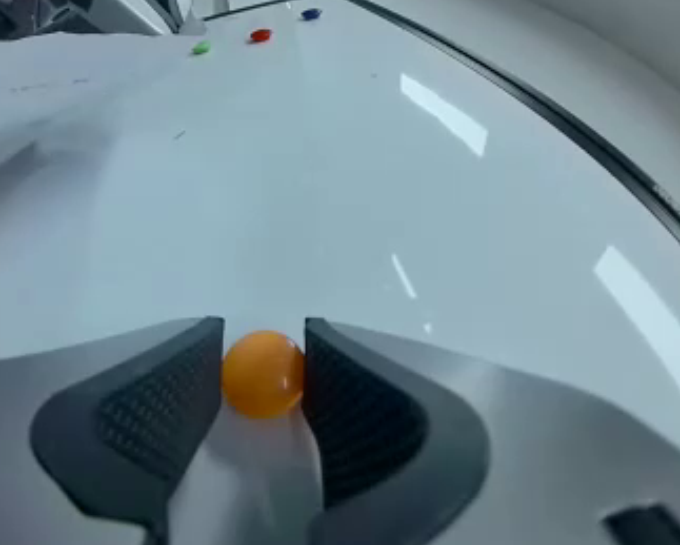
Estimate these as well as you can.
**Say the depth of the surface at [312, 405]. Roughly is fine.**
The camera is 12 centimetres from the surface at [312, 405].

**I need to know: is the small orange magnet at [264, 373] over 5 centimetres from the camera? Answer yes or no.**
yes

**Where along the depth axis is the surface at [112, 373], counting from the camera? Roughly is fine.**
Approximately 7 centimetres.

